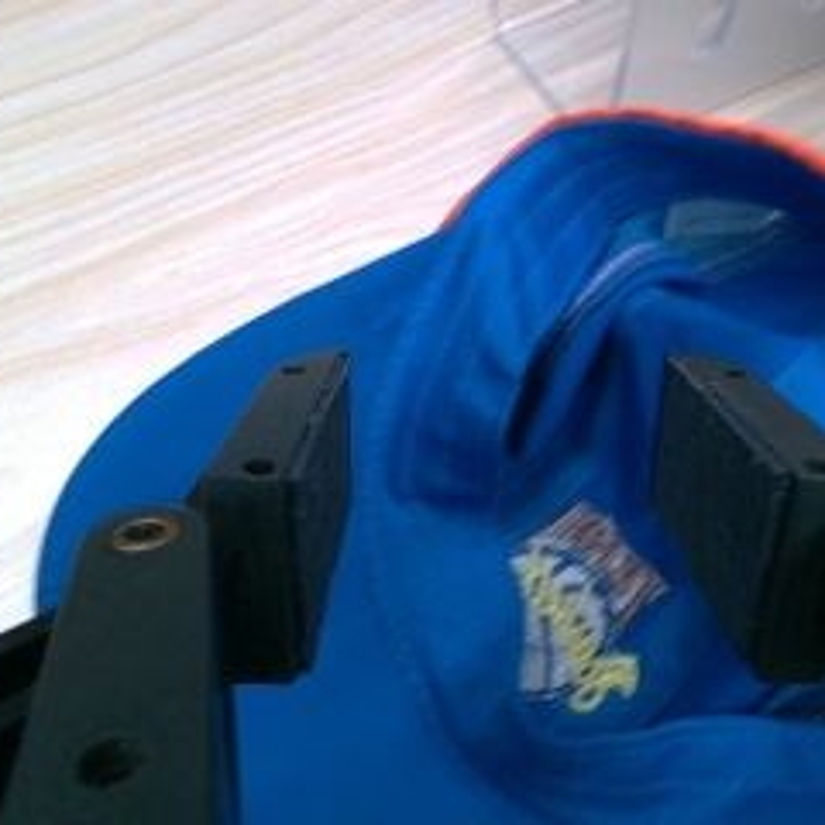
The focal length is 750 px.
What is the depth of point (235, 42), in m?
0.248
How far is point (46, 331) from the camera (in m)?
0.202
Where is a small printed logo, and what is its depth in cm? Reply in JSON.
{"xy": [586, 579], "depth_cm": 16.6}
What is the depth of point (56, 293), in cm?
20.7
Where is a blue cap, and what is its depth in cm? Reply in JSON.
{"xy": [531, 644], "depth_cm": 16.1}
